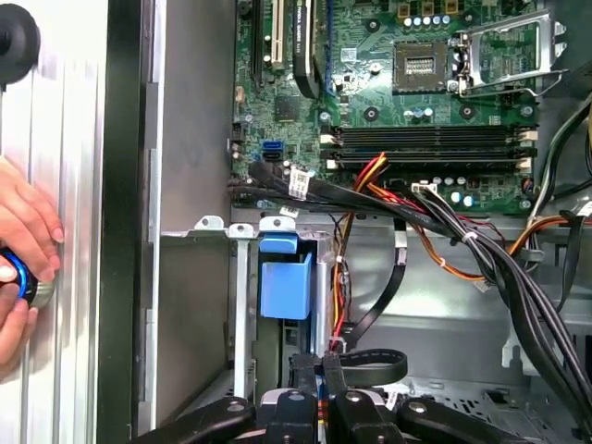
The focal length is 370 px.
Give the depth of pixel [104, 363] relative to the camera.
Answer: 6.7 in
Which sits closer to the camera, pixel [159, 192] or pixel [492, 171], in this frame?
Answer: pixel [159, 192]
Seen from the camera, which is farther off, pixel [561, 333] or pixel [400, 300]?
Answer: pixel [400, 300]
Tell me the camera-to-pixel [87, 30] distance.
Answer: 14.8 in
